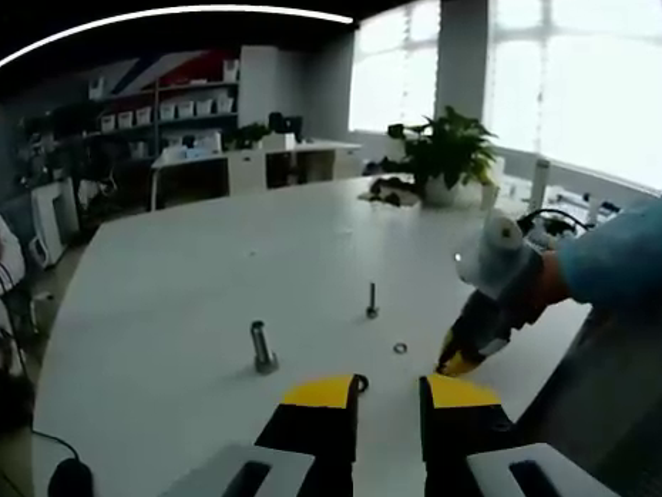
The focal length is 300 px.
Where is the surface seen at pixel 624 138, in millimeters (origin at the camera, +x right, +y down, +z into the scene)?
(2060, -812, 1284)

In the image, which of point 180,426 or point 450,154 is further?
point 450,154

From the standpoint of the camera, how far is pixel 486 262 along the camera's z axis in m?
0.240

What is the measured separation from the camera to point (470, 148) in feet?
3.064

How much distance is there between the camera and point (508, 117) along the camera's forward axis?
215.3 centimetres

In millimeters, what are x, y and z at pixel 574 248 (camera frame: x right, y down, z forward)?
(239, 1, 228)

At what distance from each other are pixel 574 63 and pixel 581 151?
753mm

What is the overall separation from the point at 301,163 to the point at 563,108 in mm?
3290

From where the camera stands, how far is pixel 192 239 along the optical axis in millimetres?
745

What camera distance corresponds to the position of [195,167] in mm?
4405

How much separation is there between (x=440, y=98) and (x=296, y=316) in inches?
120.12

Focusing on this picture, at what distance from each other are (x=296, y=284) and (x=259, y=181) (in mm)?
2705

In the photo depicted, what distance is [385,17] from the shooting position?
324.0 cm

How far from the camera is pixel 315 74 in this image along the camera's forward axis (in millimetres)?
4982

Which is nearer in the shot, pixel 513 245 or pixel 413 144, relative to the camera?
pixel 513 245

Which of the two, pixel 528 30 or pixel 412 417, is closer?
pixel 412 417

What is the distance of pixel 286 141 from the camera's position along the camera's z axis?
308.3 cm
